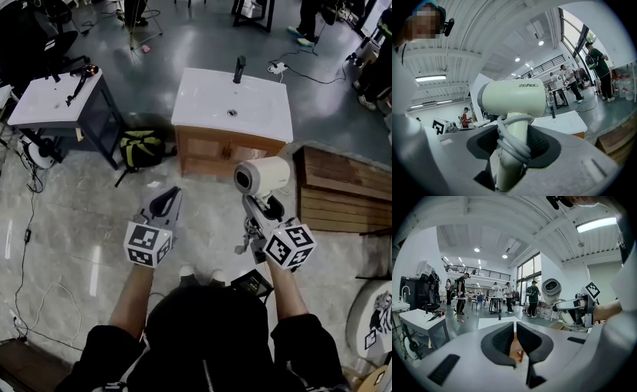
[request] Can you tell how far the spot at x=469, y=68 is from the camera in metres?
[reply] 1.82 metres
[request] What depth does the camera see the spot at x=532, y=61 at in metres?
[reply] 6.22 metres
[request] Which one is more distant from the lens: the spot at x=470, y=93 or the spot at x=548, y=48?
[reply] The spot at x=548, y=48
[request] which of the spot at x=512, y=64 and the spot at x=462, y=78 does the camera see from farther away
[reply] The spot at x=512, y=64
